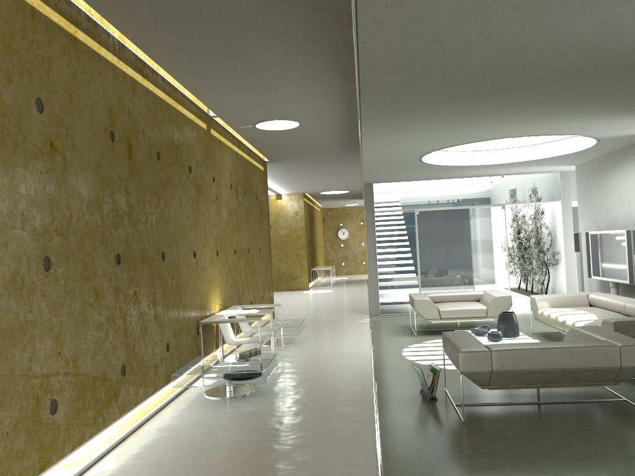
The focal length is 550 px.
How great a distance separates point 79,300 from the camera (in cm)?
383

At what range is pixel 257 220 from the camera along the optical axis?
33.8 feet

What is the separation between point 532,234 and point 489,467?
10.3 metres

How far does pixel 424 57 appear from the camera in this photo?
371 cm

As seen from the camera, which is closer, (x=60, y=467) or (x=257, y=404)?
(x=60, y=467)

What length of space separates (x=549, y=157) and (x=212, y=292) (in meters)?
5.70

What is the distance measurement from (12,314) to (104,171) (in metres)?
1.53

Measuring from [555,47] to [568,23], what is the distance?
16.5 inches

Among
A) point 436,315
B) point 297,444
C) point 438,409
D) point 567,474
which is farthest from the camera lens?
point 436,315

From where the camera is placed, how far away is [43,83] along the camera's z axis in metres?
3.52

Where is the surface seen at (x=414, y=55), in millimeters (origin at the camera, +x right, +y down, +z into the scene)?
(645, -1213, 3652)

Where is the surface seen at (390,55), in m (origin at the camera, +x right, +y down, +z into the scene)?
(0.48, -1.20, 3.63)

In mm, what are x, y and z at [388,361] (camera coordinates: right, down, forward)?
(876, 1526, 6784)

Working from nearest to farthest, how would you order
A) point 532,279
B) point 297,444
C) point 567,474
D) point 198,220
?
1. point 567,474
2. point 297,444
3. point 198,220
4. point 532,279

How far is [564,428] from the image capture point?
163 inches

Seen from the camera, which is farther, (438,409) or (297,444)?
(438,409)

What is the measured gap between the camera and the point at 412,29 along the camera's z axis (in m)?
3.20

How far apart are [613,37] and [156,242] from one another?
409 cm

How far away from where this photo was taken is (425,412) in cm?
470

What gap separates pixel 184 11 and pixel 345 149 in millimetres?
6554

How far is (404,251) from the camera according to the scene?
1121cm

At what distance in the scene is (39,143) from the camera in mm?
3456
